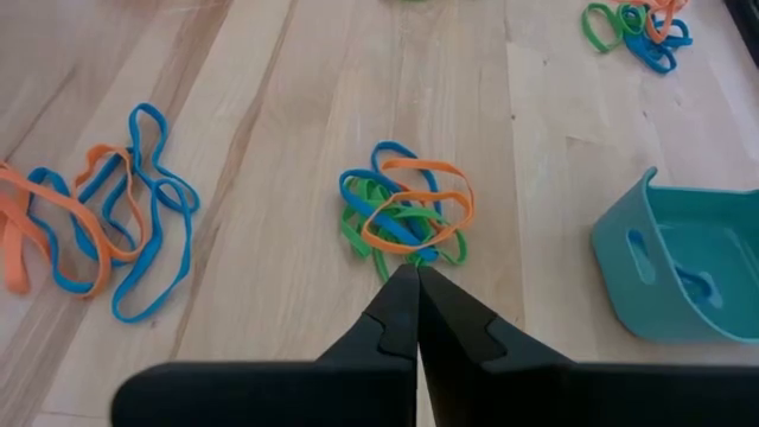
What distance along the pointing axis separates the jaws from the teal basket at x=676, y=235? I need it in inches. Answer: 6.4
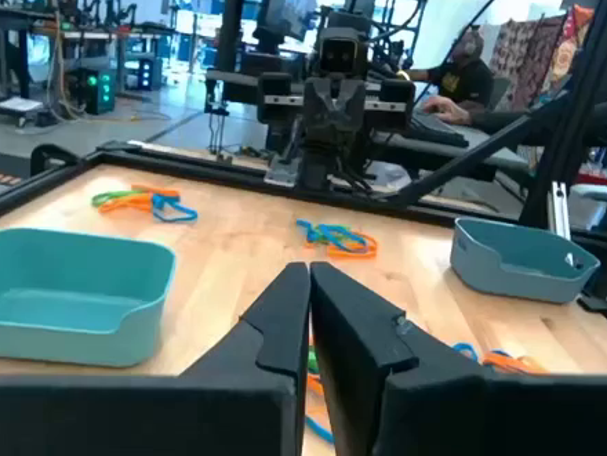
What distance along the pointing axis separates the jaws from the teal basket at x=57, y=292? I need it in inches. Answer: 9.6
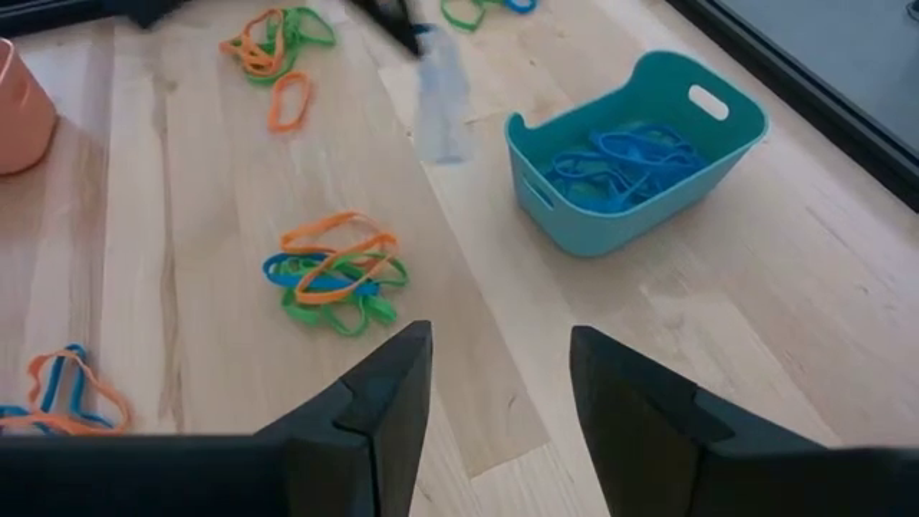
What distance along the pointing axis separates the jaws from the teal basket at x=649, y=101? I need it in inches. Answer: 10.8
